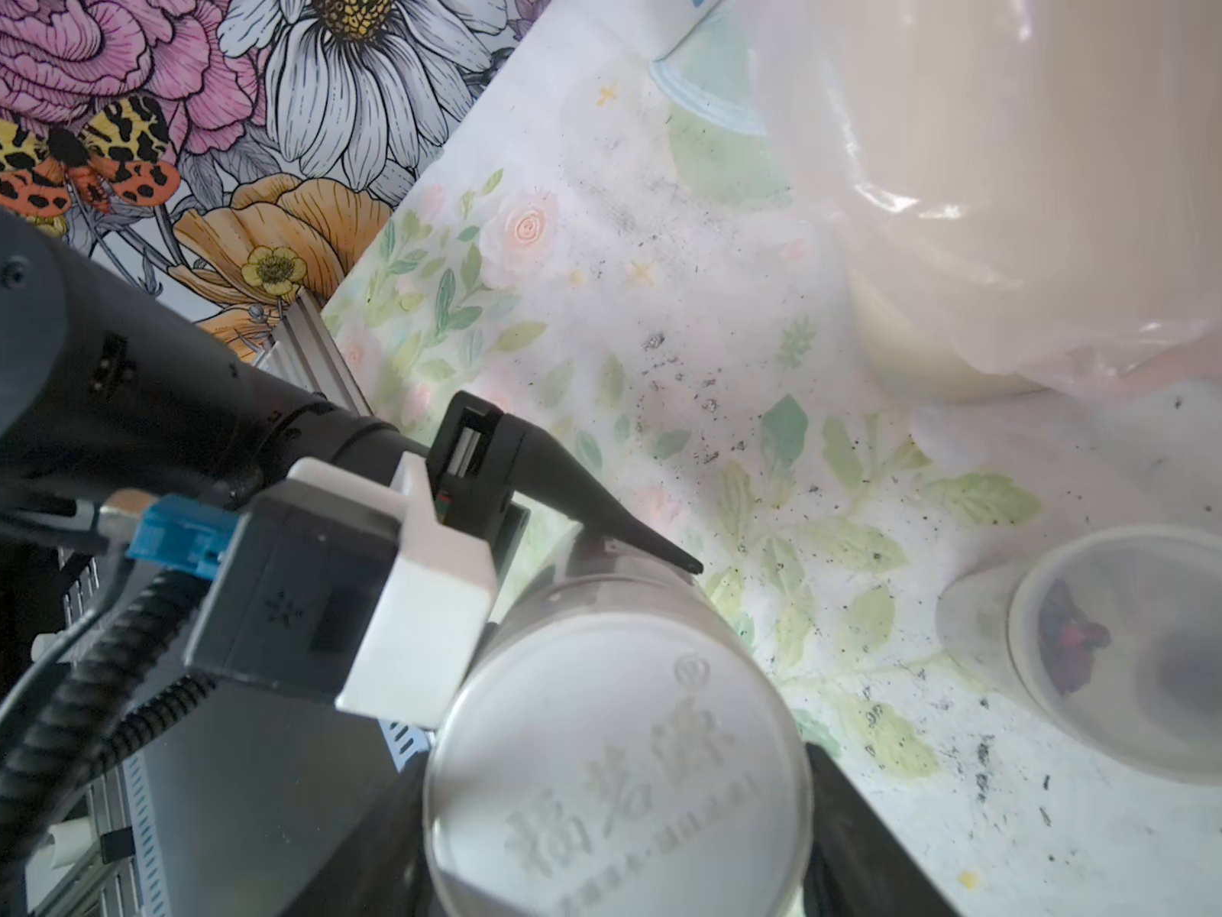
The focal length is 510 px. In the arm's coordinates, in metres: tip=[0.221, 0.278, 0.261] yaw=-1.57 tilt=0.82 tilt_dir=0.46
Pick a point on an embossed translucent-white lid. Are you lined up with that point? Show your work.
Embossed translucent-white lid: at (619, 761)
Going straight down, the gripper lands at: (615, 772)
Offset right in the image ≈ 0.007 m
Offset up in the image ≈ 0.005 m
Image right, in the arm's axes = (cos(yaw), sin(yaw)) = (cos(-1.57), sin(-1.57)) = (0.001, -1.000)
Image up, in the arm's axes = (-sin(yaw), cos(yaw)) = (1.000, 0.001)
Move = offset right × image right + offset up × image up = 0.007 × (0.001, -1.000) + 0.005 × (1.000, 0.001) = (0.005, -0.007) m
Target = tip + move = (0.221, 0.278) + (0.005, -0.007) = (0.226, 0.271) m
Distance to move = √(0.005² + (-0.007)²) = 0.009 m
Lined up (within 0.02 m)? 0.009 < 0.02, so yes
